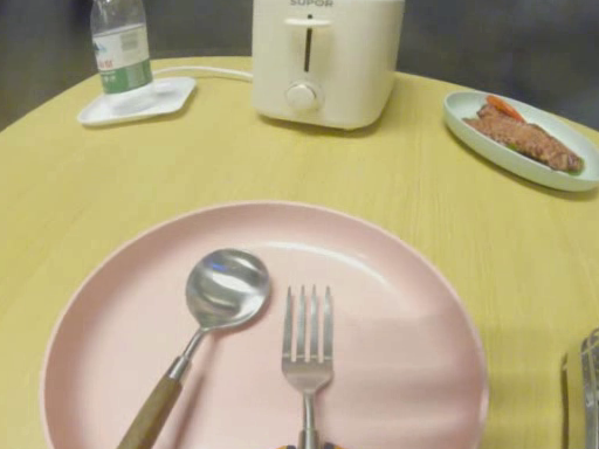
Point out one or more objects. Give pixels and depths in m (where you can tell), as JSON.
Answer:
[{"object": "pink plate", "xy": [400, 357], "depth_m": 0.180}, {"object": "spoon", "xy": [169, 387], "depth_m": 0.148}, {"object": "white toaster", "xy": [324, 55], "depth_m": 0.307}, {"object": "fork", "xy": [308, 347], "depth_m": 0.185}, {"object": "water bottle", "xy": [121, 41]}]

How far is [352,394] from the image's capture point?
166 mm

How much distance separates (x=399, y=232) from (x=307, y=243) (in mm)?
71

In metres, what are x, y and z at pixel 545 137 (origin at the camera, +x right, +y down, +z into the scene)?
(0.240, -0.115, 0.321)

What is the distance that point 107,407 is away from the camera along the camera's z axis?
153 millimetres

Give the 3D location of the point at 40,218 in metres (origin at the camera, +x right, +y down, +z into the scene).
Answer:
(-0.228, -0.020, 0.286)

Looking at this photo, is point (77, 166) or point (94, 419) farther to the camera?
point (77, 166)

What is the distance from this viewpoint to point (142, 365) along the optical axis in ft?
0.575

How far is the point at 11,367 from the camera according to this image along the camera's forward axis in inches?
7.02

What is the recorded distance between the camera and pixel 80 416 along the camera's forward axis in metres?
0.141

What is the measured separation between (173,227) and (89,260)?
0.081 metres

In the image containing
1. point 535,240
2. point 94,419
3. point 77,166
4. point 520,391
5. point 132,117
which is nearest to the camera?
point 94,419

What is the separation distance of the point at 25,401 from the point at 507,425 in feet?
0.918

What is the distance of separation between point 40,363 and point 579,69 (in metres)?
0.845

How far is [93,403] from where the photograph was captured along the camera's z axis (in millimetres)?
151

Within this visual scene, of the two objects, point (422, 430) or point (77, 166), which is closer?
point (422, 430)

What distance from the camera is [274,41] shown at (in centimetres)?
31.3

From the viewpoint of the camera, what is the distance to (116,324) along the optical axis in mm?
189
